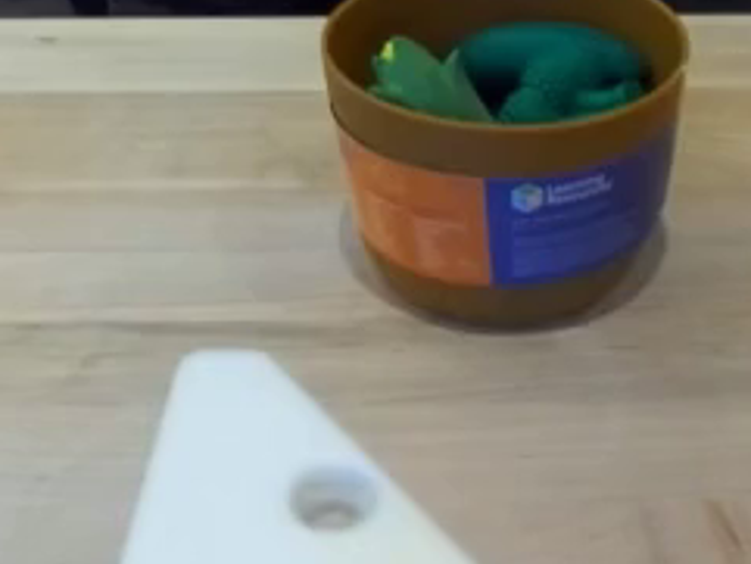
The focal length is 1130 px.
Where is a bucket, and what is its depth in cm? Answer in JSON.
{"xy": [506, 213], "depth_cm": 39.6}
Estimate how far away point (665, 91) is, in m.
0.39
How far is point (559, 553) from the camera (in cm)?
35.5
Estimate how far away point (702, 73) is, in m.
0.61
